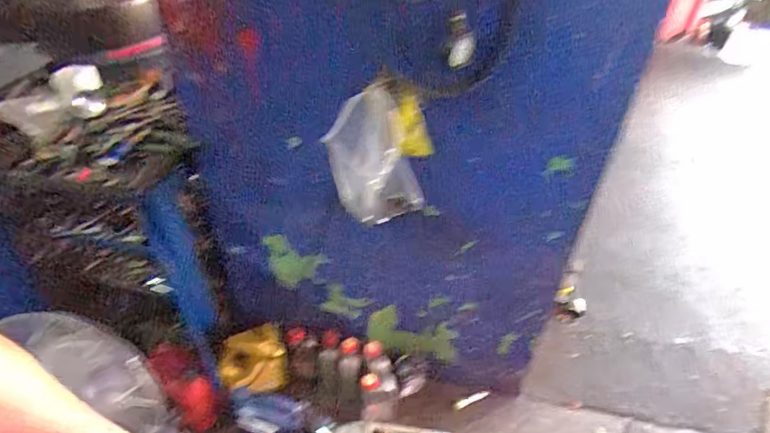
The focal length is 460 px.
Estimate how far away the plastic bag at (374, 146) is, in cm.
99.9
